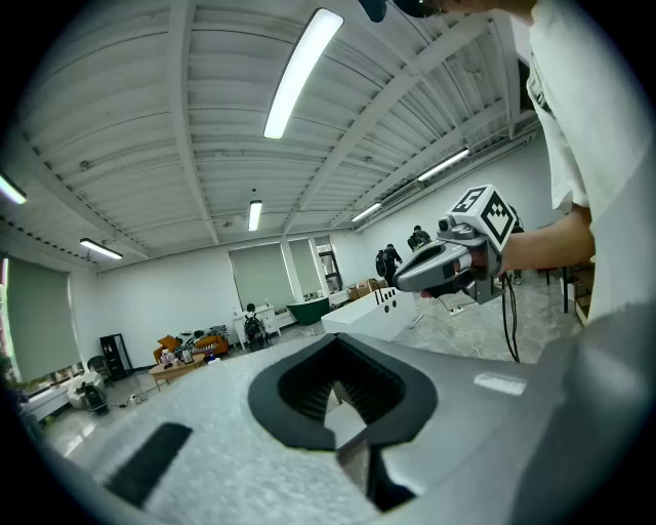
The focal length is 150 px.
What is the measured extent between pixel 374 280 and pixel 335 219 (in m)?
2.414

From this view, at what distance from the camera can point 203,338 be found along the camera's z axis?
8.624 feet

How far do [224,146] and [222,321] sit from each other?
3948 millimetres

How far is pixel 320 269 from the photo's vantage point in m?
5.163

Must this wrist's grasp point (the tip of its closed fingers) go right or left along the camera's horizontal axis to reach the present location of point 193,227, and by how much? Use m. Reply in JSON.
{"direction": "left", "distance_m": 3.044}

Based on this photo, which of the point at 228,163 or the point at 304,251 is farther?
the point at 304,251

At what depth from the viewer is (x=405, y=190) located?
12.688 ft

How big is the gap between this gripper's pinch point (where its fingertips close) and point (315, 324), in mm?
4150

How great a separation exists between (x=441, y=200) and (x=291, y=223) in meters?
4.175

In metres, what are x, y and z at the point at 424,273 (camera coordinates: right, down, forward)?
(0.116, 0.016, 0.178)

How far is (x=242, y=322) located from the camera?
3.241 m

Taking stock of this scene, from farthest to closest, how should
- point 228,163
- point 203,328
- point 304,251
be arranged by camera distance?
1. point 304,251
2. point 203,328
3. point 228,163

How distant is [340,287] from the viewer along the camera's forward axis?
550.6 cm

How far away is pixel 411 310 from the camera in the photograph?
2.437 metres

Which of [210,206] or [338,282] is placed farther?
[338,282]

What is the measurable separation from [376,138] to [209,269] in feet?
15.776

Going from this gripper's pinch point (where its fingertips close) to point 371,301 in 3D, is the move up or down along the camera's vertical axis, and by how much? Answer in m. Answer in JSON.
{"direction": "down", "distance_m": 0.602}

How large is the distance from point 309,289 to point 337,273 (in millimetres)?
1209

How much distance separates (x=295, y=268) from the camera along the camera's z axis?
4.910 m

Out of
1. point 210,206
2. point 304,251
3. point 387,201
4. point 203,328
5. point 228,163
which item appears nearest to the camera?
point 228,163

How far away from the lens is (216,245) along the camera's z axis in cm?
377.4

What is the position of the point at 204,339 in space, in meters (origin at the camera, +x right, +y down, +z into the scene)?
(-2.833, 1.760, 2.620)

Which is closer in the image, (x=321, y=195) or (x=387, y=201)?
(x=321, y=195)

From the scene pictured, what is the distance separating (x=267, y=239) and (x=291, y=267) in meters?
1.180

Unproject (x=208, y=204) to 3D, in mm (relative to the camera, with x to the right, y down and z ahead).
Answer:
(-2228, -1007, 2254)

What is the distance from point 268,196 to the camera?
2767 mm

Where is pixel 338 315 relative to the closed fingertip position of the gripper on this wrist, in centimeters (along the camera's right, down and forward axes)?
(8.0, 74.5, 206.4)
